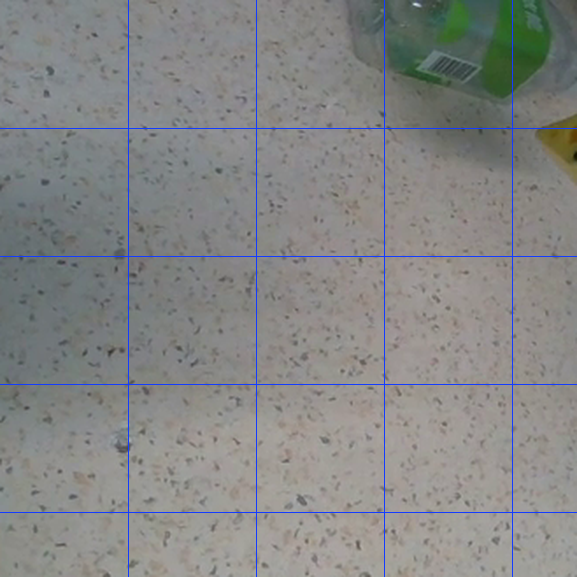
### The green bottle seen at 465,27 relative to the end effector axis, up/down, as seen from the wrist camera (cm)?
Up 3.0 centimeters

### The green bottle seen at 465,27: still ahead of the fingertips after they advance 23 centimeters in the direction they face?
Yes

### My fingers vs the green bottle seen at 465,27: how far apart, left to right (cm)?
Right 6.9 centimeters

